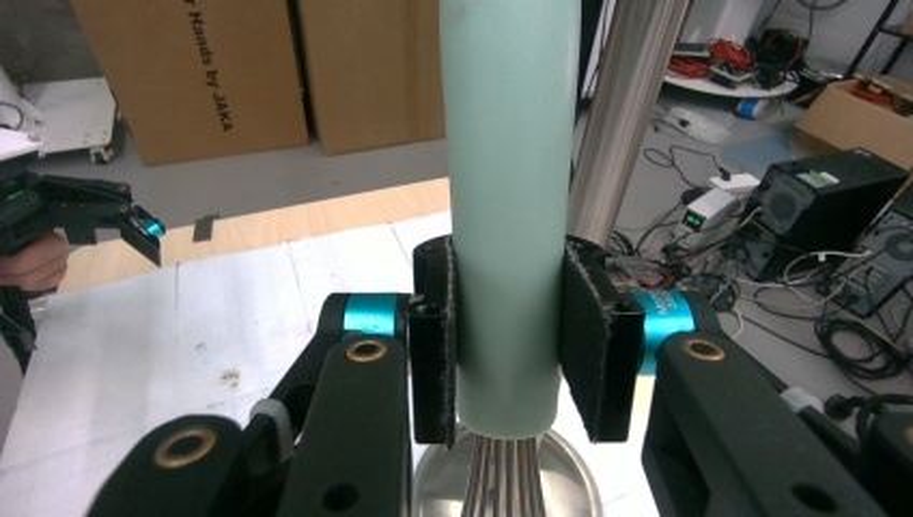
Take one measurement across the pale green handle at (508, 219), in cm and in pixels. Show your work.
Real size ≈ 2.2 cm
Edge pixels: (453, 219), (565, 219)
Apparent size = 565 − 453 = 112 px
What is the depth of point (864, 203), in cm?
137.1
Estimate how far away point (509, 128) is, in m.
0.08
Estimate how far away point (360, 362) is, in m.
0.07
